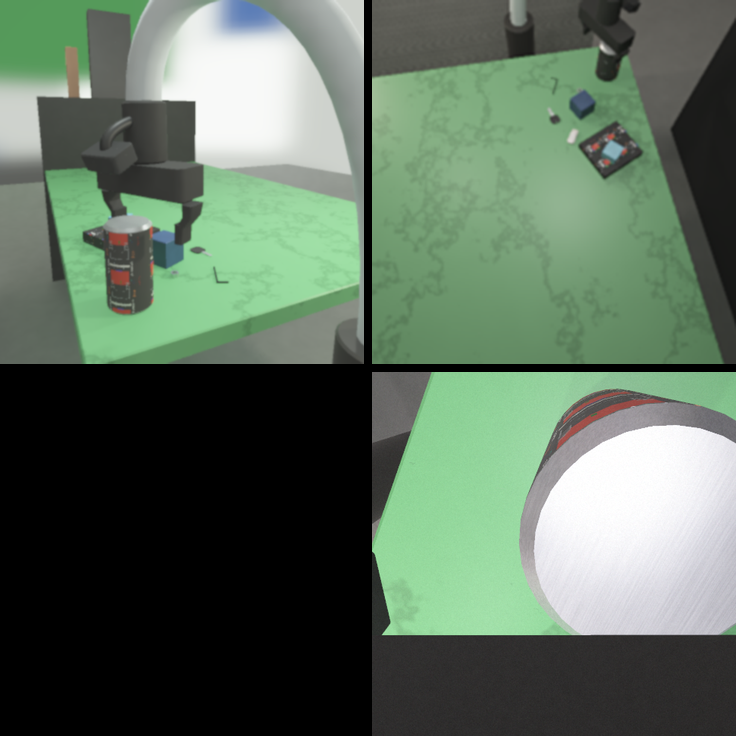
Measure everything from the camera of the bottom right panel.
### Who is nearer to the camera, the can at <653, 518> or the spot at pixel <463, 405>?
The can at <653, 518>.

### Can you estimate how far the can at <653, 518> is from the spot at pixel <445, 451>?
14.9 cm.

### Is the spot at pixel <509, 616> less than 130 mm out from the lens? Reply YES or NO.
NO.

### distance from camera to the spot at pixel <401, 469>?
20.7 cm.

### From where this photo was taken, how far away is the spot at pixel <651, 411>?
7.7 cm.

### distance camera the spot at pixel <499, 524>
21.7 cm.

